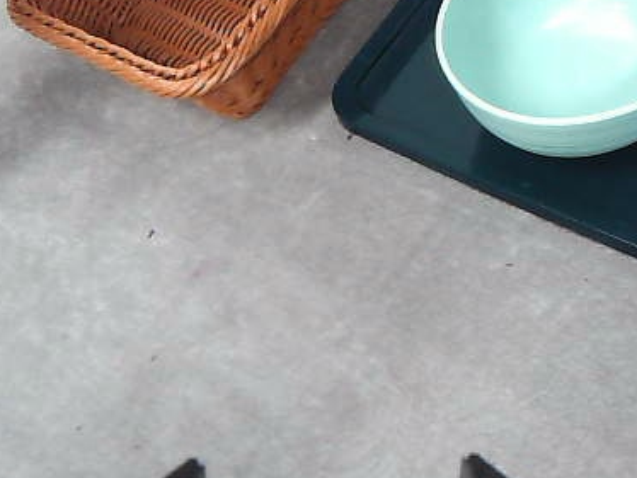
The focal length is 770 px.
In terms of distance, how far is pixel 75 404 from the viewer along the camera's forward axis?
1.265ft

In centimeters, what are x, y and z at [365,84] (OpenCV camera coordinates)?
(2.6, -8.5, 42.8)

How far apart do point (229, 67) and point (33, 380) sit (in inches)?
7.54

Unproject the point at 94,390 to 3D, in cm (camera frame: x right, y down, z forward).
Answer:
(-11.3, 7.7, 38.5)

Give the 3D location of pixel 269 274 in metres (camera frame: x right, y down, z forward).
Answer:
(-0.025, 0.018, 0.387)

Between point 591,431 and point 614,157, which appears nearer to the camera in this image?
point 591,431

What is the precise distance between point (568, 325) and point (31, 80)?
39.2 cm

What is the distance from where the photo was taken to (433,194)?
0.382m

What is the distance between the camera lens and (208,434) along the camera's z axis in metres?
0.351

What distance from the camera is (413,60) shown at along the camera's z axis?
427 millimetres

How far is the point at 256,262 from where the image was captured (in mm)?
394

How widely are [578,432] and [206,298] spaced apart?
19.1 cm

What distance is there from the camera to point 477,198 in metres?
0.372

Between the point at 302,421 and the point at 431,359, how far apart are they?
0.211 ft

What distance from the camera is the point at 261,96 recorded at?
1.448ft

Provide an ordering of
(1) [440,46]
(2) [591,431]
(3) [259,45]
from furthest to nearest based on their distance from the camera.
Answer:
(3) [259,45] > (1) [440,46] > (2) [591,431]

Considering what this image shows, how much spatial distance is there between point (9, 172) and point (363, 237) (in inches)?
9.75

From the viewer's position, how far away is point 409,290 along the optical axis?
1.172ft

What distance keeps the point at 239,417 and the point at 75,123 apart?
24.3cm

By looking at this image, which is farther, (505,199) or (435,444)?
(505,199)

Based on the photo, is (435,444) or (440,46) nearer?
(435,444)

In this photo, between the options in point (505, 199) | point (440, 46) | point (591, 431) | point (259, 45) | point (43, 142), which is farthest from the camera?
point (43, 142)

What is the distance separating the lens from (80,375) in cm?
39.3
